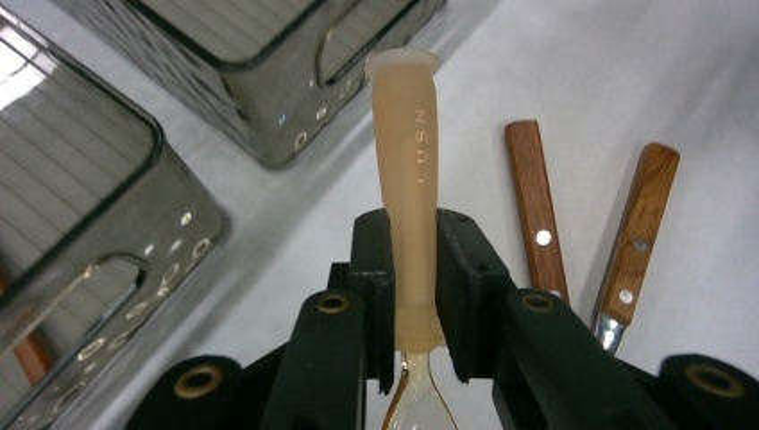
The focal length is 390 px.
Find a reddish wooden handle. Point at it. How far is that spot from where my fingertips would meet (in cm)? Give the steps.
Where the fingertips would meet: pixel (412, 241), depth: about 11.4 cm
Reddish wooden handle: pixel (523, 133), depth: about 19.2 cm
Ahead = object depth - fingertip depth = 19.2 - 11.4 = 7.8 cm
Right of the fingertips: about 6.2 cm
Down from the fingertips: about -4.8 cm
Total distance = sqrt(ahead^2 + right^2 + down^2) = sqrt(7.8^2 + 6.2^2 + (-4.8)^2) = 11.1 cm
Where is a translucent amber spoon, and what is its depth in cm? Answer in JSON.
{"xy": [401, 68], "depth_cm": 9.1}
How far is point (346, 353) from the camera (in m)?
0.057
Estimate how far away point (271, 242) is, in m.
0.176
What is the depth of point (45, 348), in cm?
14.9
